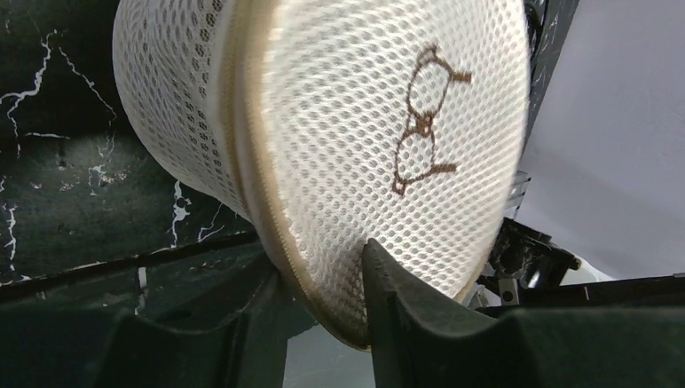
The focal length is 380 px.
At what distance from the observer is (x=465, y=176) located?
0.17 metres

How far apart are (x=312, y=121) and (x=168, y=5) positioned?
0.05 metres

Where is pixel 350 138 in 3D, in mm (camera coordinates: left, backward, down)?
(-3, -122, -18)

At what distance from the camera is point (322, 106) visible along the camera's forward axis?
0.11 meters

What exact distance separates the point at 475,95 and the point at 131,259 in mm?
205

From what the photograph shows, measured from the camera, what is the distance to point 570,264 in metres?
0.41

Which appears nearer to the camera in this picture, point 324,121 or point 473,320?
point 473,320

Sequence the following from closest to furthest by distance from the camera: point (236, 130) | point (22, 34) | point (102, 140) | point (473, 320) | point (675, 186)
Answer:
point (473, 320)
point (236, 130)
point (22, 34)
point (102, 140)
point (675, 186)

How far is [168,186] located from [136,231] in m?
0.03

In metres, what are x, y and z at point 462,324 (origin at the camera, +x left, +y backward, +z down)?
(-0.022, -0.069, 0.023)

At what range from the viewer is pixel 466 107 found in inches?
6.17

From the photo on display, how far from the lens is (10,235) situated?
0.560 ft

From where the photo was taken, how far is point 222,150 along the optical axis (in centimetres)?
10.4

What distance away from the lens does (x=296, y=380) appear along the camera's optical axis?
406mm

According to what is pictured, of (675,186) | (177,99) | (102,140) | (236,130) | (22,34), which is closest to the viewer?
(236,130)

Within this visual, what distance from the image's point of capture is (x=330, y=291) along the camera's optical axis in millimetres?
121

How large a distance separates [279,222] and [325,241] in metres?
0.02

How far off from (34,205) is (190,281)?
108 millimetres

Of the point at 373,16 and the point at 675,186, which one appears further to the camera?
the point at 675,186

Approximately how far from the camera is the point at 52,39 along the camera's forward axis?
0.16 m

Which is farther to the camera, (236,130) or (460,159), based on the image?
(460,159)

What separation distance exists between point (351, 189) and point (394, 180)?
0.070 feet

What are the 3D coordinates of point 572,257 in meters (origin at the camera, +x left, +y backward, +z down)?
(-0.246, -0.412, 0.068)
